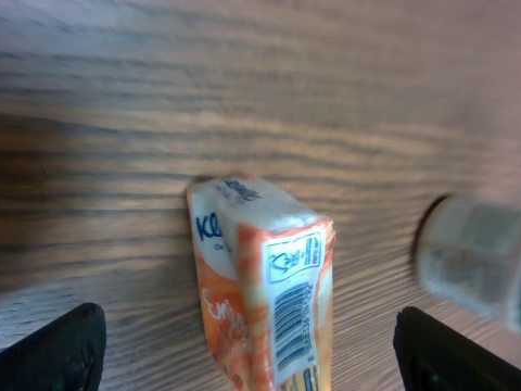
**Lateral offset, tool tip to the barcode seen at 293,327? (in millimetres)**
Something like 10 millimetres to the right.

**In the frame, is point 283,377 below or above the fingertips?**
Point 283,377 appears below the fingertips in the frame.

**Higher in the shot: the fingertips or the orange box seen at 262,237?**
The orange box seen at 262,237 is higher in the shot.

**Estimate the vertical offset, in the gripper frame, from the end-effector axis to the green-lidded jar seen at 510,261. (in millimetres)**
It's 33 millimetres down in the gripper's frame.

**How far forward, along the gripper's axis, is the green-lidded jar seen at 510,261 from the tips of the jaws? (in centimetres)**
7 centimetres more.

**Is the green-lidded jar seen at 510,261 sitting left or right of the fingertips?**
Right, as far as I can tell.

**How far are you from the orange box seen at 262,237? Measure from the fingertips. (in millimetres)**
Something like 28 millimetres.

